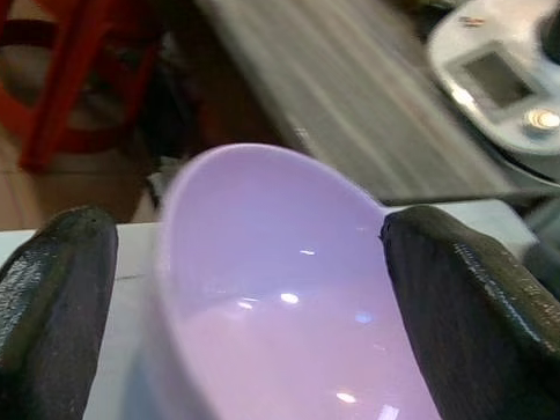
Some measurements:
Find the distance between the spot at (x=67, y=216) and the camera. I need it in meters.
Somewhere near 0.083 m.
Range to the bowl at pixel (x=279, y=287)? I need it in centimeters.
It's about 20.7 cm away.
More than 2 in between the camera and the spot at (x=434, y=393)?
Yes
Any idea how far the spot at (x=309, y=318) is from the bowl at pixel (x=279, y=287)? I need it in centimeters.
Close to 1.9 cm.
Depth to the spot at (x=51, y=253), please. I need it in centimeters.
Roughly 7.1 cm.
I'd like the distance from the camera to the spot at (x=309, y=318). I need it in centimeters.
Roughly 20.7 cm.
